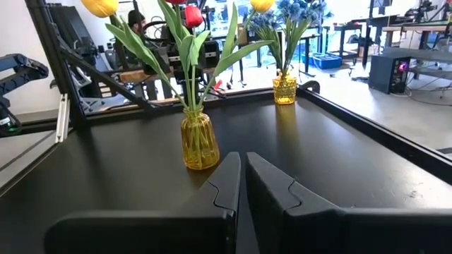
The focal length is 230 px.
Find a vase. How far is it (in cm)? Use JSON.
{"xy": [200, 145], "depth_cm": 39.5}
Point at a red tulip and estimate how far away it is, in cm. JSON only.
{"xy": [193, 17], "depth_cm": 44.1}
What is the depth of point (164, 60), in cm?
52.2
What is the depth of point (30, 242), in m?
0.30
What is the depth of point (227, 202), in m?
0.06
